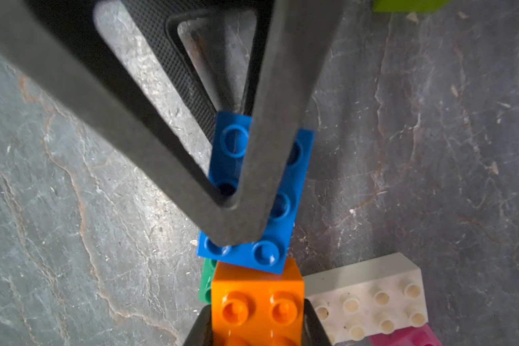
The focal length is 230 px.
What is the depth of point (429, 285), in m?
0.142
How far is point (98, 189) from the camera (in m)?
0.138
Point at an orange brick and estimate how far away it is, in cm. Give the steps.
Pixel: (257, 299)
Opposite edges: (213, 330), (301, 330)
Span in pixels = 301 - 213 = 88 px
True span: about 3.2 cm
Distance = focal length * true span / span in pixels = 230 * 3.2 / 88 = 8.4 cm
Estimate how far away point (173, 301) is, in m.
0.150
